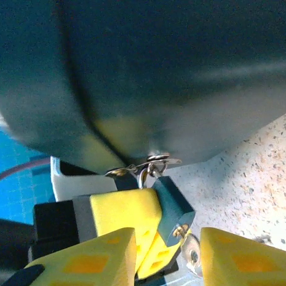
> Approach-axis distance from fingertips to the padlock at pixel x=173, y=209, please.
0.017 metres
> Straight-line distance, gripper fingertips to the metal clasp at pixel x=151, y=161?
0.042 metres
